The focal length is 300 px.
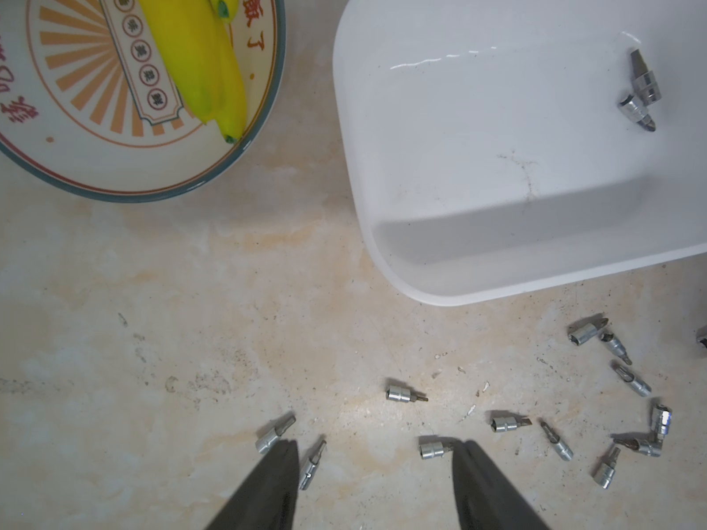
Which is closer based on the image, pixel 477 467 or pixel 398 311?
pixel 477 467

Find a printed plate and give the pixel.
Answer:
(70, 115)

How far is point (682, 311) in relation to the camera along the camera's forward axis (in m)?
0.23

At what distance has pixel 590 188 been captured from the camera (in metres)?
0.22

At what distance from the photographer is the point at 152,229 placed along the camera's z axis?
0.21 meters

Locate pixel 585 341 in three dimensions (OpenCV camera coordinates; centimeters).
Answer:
(17.8, 5.5, 22.0)

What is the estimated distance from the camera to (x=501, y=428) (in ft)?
0.73

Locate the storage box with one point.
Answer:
(484, 284)

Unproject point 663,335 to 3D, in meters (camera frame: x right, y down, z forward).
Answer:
(0.254, 0.054, 0.232)

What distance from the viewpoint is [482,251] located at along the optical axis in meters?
0.22

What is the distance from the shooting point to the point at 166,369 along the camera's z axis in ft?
0.73

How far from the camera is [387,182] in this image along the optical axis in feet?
0.70

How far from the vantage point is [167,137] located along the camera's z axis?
20.4 centimetres

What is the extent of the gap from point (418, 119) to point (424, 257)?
0.09m

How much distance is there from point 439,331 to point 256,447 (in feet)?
0.55

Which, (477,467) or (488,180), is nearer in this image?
(477,467)

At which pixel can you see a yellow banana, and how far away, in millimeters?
(202, 68), 148 millimeters

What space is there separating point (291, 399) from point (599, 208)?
0.27m

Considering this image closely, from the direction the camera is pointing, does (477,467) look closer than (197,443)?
Yes

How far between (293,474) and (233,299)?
15.0cm
